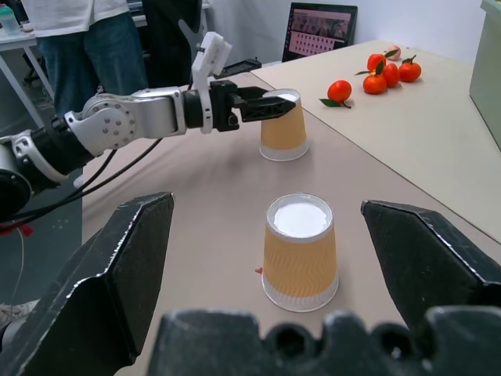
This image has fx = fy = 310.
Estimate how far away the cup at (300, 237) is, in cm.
26.1
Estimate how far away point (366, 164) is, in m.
0.42
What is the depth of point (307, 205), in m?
0.25
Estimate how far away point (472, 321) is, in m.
0.05
